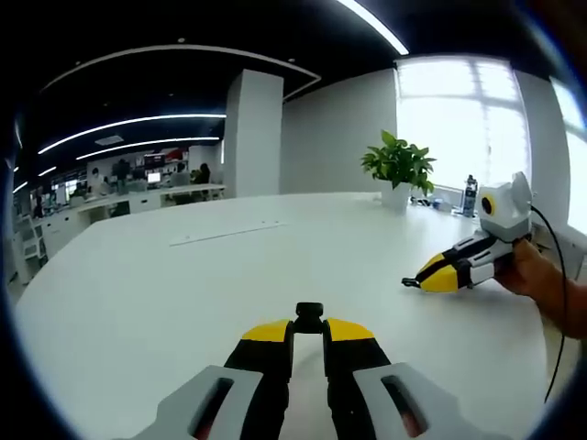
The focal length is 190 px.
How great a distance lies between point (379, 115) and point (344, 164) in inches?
35.53

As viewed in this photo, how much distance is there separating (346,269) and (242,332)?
0.552 ft

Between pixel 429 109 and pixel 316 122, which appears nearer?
pixel 429 109

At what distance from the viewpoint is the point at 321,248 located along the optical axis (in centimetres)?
34.1

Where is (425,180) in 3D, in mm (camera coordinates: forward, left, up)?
(734, -556, 231)

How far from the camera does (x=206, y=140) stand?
4549mm

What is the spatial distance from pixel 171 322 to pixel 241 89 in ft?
9.559

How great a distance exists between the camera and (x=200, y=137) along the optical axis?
13.927 ft

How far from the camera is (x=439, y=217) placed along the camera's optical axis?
0.687 metres

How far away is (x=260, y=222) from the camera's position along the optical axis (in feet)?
1.623

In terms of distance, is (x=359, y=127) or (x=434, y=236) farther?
(x=359, y=127)

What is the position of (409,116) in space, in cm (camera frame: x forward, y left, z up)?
(185.7, -134.1, 143.1)

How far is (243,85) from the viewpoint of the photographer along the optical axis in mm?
2068

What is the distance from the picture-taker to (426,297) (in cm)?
19.4

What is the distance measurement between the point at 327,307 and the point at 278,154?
288.1 cm

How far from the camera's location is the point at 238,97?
2.136 meters

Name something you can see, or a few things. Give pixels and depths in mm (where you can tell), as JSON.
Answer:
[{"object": "cable", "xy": [565, 295]}, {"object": "white pillar", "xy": [252, 134], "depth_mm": 2417}, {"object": "potted green plant", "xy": [397, 165], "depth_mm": 743}, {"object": "bottle", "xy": [470, 194]}, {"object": "white table", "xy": [183, 275], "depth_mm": 229}]
